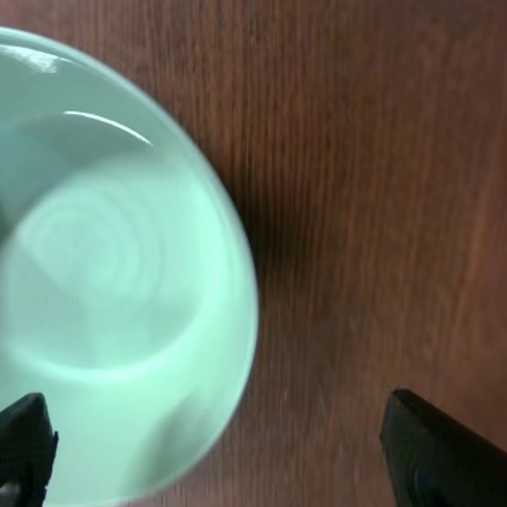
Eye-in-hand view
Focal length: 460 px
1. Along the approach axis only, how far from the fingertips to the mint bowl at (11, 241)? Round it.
about 6cm
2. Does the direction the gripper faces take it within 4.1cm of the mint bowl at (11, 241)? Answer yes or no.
no
